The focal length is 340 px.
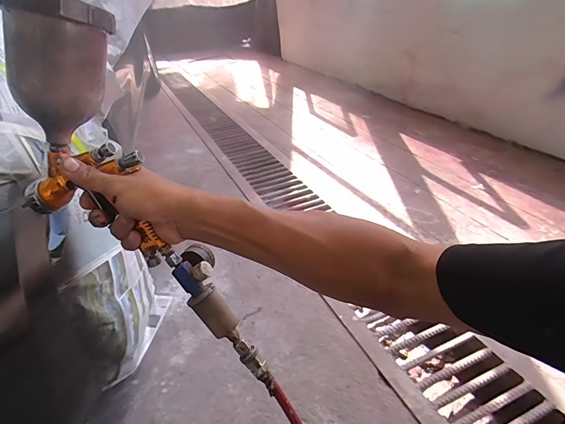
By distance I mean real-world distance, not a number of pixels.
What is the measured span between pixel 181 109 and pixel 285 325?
7.393 feet

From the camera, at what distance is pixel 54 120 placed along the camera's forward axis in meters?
0.347

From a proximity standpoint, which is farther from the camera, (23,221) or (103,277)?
(103,277)

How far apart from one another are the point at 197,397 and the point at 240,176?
1.042 meters

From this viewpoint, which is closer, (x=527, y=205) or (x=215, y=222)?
(x=215, y=222)

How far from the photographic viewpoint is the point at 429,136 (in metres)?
1.930

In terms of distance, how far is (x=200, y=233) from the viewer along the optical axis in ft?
1.199

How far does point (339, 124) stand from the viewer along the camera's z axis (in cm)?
222.8

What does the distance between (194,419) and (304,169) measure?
3.879 ft

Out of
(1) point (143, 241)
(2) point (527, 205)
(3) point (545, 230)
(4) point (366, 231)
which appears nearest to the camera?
(4) point (366, 231)

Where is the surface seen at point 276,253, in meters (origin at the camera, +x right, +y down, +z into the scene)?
(-0.007, 0.043, 0.359)

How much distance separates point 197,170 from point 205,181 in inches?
4.88

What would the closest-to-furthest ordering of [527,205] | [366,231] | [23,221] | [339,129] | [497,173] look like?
[366,231] → [23,221] → [527,205] → [497,173] → [339,129]

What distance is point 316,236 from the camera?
0.345 metres

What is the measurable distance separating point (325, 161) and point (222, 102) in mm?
1355

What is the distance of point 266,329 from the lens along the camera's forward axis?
92.7cm

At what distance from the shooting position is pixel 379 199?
147.0 cm

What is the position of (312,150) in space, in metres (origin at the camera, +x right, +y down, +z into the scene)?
(0.157, -0.334, 1.863)

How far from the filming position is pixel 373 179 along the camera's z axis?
5.175 ft

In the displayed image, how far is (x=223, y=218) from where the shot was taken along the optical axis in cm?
35.6

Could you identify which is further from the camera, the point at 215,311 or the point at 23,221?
the point at 23,221

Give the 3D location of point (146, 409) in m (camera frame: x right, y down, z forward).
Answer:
(-0.322, 0.467, 0.789)

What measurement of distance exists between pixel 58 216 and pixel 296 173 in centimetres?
119.2
